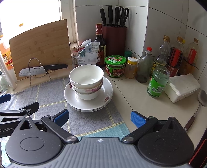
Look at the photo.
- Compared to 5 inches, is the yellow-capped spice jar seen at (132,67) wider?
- No.
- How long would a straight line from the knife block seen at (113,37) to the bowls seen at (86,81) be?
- 11.2 inches.
